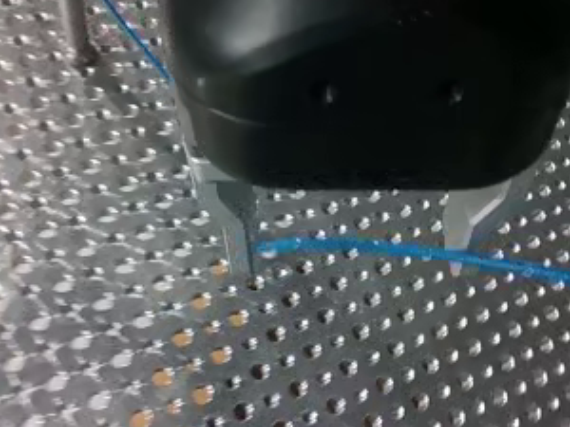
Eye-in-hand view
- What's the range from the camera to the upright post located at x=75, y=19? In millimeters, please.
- I'd estimate 303 mm.
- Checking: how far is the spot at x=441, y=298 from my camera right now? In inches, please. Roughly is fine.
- Looks like 12 in.
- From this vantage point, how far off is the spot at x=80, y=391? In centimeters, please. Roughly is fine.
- I'd say 26 cm.
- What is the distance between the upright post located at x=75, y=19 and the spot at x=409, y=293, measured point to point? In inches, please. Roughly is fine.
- Approximately 9 in.
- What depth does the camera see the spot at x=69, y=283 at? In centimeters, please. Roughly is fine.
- The spot at x=69, y=283 sits about 28 cm away.
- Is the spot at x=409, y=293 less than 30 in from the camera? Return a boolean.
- True
